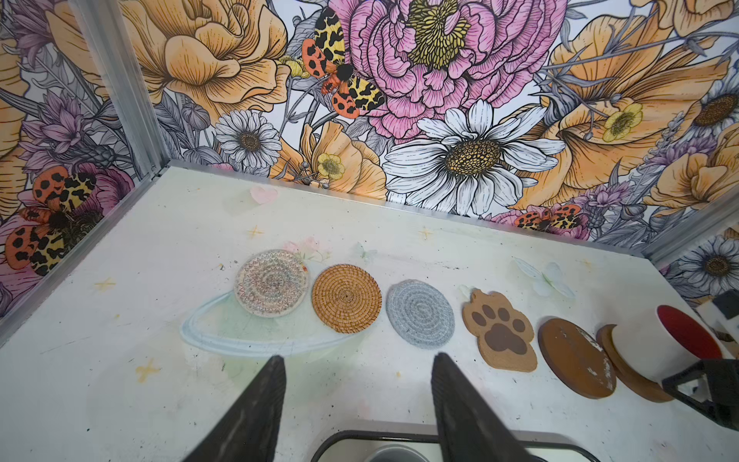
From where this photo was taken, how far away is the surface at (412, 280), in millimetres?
Estimated at 450 mm.
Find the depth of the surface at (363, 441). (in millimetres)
Maybe 277 mm.
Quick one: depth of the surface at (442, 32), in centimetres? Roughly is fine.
I'd estimate 39 cm.
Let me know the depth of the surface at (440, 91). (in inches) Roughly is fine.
Around 18 in.
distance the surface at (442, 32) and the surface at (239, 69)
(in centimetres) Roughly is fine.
I get 33 cm.
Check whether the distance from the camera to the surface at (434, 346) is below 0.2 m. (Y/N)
N
